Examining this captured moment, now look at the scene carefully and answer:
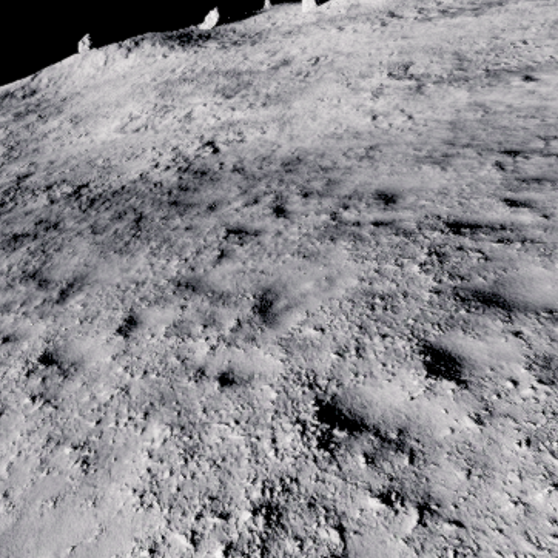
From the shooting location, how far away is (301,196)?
10491 millimetres

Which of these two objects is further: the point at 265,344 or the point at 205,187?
the point at 205,187

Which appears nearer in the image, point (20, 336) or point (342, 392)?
point (342, 392)

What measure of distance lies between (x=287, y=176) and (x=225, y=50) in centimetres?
4516

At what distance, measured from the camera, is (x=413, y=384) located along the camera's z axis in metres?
4.10

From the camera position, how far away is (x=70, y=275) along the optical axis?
9099 millimetres

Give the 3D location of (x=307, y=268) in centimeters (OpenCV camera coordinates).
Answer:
(39, -13, 684)

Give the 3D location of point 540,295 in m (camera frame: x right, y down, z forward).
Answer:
(2.58, 0.16, 4.87)

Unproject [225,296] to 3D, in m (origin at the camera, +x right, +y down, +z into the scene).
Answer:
(-0.72, 0.25, 6.67)

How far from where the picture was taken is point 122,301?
290 inches

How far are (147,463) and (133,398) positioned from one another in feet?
3.48

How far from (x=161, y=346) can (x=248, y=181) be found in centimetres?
802

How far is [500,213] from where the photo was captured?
23.2ft

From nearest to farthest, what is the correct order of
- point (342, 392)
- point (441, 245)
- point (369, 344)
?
point (342, 392) → point (369, 344) → point (441, 245)

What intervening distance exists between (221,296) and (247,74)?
33234mm

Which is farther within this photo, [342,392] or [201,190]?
[201,190]

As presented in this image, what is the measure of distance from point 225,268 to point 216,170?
8694 mm

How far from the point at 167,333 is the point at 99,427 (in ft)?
5.39

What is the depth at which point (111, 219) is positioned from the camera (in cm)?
1240

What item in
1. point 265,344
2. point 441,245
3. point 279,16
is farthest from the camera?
point 279,16

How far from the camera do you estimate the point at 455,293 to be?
208 inches

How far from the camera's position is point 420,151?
465 inches

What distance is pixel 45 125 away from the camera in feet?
135
